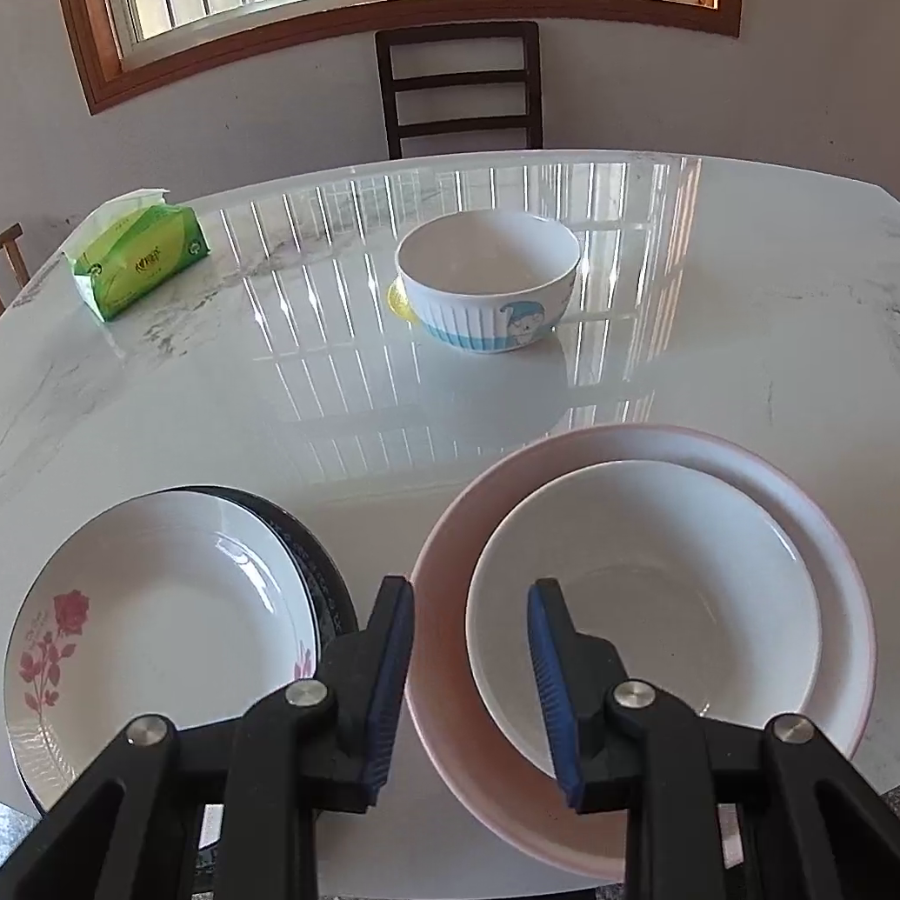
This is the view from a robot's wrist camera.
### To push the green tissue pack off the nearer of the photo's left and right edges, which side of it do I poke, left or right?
Right

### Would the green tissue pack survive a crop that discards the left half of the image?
No

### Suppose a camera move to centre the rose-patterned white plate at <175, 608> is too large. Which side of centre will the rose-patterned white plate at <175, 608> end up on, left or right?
Right

